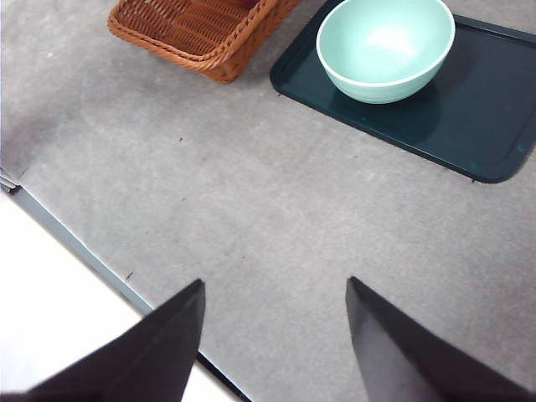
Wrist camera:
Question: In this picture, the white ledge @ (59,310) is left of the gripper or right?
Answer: Left

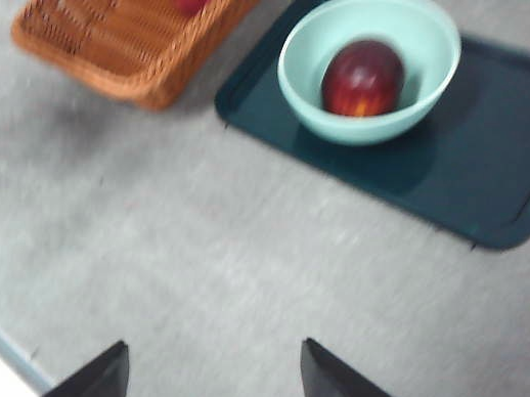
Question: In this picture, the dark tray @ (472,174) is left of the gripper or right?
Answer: Right

